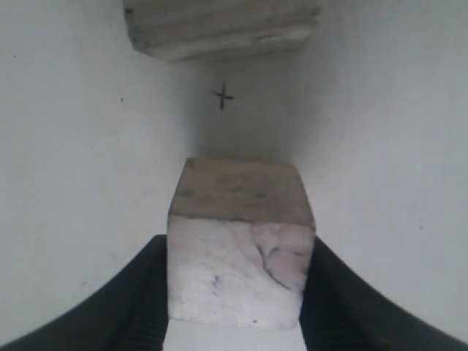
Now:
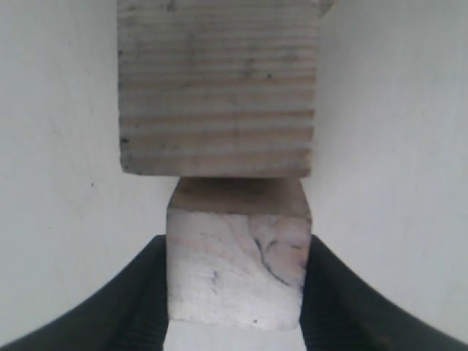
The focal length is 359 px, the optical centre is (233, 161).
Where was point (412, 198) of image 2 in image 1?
[453, 64]
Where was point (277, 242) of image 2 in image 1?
moved
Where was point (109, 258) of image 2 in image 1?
[149, 172]
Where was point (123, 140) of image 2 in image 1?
[126, 11]
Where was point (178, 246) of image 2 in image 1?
moved
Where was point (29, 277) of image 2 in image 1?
[82, 198]
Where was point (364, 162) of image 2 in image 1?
[394, 33]
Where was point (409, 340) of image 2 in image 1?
on the gripper
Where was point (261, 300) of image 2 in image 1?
moved
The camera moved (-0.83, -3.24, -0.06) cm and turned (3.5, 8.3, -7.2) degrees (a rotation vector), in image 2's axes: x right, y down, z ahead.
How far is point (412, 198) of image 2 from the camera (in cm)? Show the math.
Same point in image 1: (453, 64)
Lens distortion: small
With the camera's turn undone = (453, 64) rotated by (-3.5, -8.3, 7.2) degrees = (393, 116)
Disparity in y = 116 - 198 = -82 px
Pixels from centre = 116 - 161 = -45 px
Depth = (focal length * move down - pixels from centre * move ahead) / disparity = (359 * (-3.24) - (-45) * (-0.06)) / (-82) = (-1163.16 - 2.7) / (-82) = -1165.86 / (-82) = 14.2 cm
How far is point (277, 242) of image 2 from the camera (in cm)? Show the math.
Same point in image 1: it moved, so can't triangulate
Depth ~ 8.5 cm
